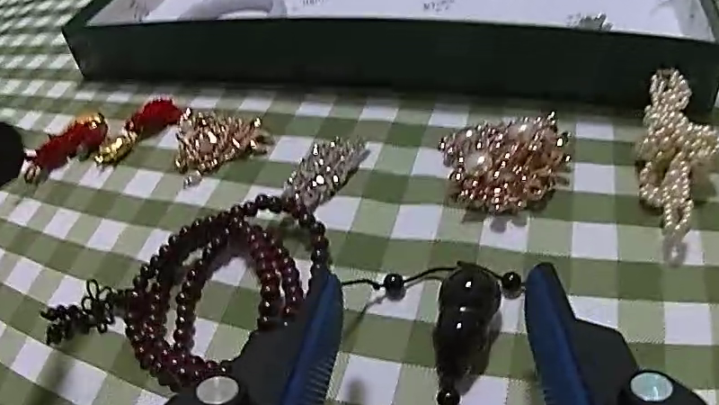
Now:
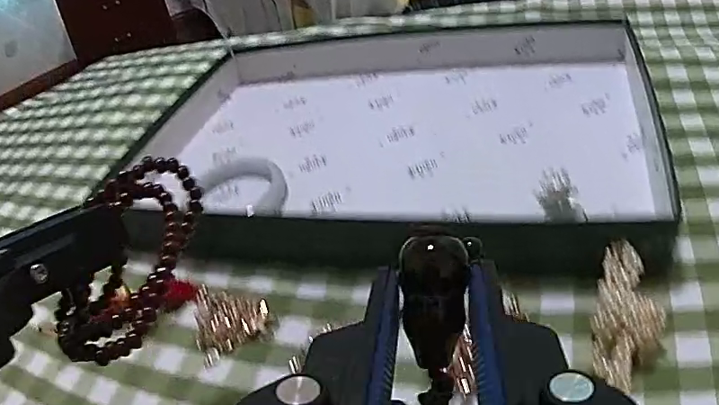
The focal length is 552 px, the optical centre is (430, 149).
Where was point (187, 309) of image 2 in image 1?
[168, 132]
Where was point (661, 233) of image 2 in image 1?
[709, 62]
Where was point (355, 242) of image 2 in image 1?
[369, 53]
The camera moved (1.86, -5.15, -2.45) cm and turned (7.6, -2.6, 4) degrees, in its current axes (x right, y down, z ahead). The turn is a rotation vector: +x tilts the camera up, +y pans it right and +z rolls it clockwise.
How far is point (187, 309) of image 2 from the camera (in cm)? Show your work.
In image 1: (168, 132)
Lens distortion: too large to triangulate
Estimated depth ≈ 25.8 cm
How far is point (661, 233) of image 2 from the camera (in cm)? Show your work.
In image 1: (709, 62)
Lens distortion: too large to triangulate
Estimated depth ≈ 21.6 cm
